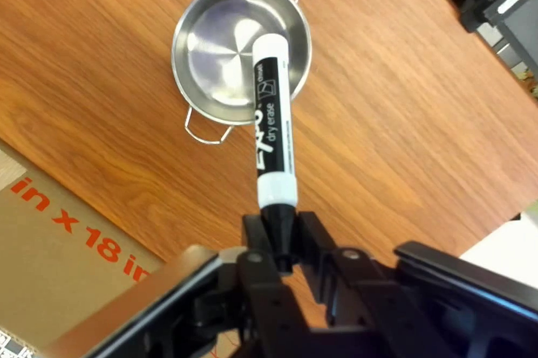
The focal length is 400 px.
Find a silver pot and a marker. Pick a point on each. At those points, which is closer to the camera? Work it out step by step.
Silver pot: pixel (222, 25), depth ≈ 32.2 cm
Marker: pixel (277, 182), depth ≈ 17.2 cm
Comparison: 17.2 < 32.2
Closer to the camera: marker
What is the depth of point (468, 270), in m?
0.116
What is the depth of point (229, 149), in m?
0.369
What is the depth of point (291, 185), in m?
0.173
